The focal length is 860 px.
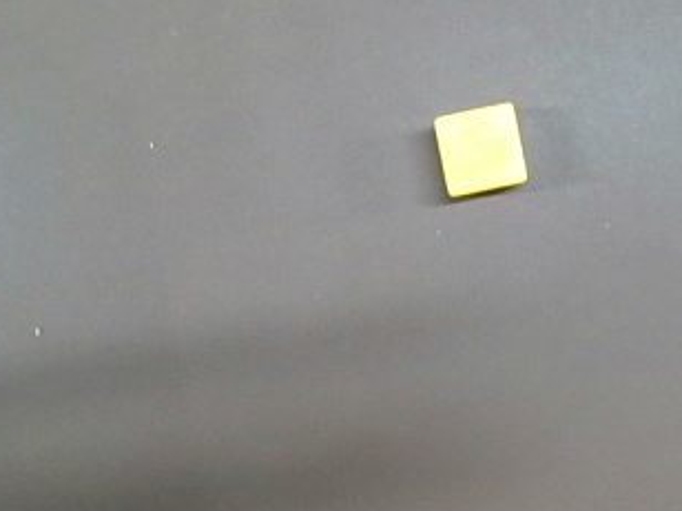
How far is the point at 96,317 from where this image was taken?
624 mm

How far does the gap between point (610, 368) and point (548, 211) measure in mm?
117

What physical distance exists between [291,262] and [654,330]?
0.253 metres

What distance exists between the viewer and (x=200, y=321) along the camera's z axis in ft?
2.012

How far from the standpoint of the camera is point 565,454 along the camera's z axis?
57.9cm

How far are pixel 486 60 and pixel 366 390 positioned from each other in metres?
0.236

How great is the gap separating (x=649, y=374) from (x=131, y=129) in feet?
1.274

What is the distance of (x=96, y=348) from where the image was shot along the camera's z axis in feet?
2.053

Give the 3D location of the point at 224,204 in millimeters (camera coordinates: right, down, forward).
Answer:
(-76, -33, 605)

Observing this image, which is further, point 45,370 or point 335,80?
point 45,370

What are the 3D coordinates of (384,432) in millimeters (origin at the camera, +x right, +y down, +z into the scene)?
(30, 125, 598)

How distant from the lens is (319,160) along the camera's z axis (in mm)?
593

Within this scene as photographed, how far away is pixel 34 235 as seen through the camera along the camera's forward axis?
2.056ft

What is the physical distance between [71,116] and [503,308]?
12.44 inches

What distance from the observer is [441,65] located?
576 millimetres

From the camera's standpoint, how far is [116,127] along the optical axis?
0.613 metres

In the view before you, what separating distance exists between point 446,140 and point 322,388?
0.193 meters

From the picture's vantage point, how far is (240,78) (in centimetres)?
59.8

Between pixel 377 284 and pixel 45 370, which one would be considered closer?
pixel 377 284

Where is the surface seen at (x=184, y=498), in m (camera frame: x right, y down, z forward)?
(-0.112, 0.176, 0.624)

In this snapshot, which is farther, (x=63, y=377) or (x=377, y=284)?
(x=63, y=377)
